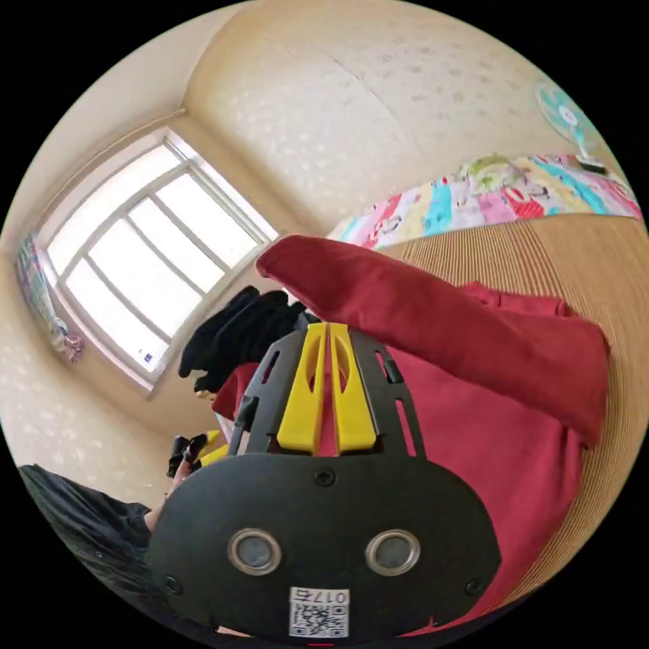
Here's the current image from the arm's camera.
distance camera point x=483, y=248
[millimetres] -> Somewhere near 360 millimetres.
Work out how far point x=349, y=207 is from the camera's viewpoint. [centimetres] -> Estimated at 137.1 centimetres.
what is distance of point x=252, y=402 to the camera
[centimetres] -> I'd say 7.2 centimetres.
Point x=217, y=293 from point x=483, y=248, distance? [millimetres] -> Just about 1721 millimetres.
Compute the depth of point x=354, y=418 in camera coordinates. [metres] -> Somewhere near 0.066 metres.
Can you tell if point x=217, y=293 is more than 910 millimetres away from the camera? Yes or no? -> yes
